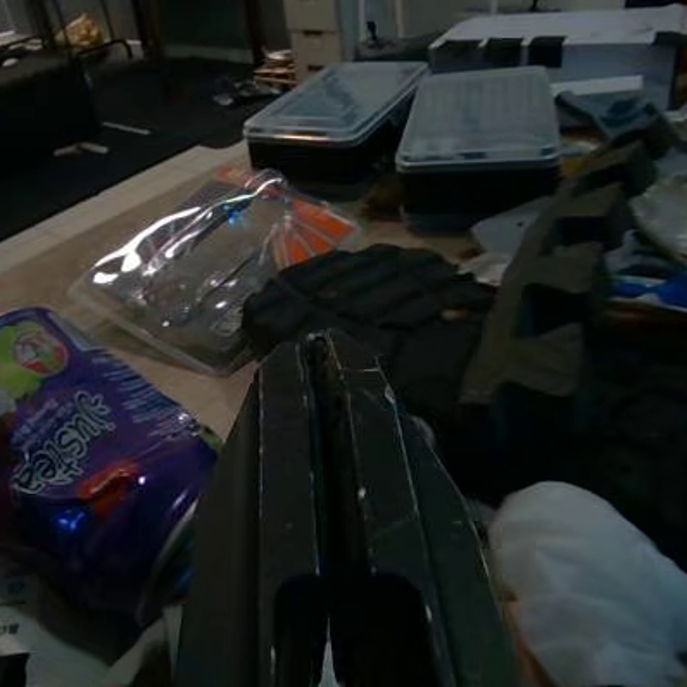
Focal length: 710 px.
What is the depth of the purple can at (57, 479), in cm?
22.4
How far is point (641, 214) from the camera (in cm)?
34.0
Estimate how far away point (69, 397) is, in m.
0.219
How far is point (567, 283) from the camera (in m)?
0.234
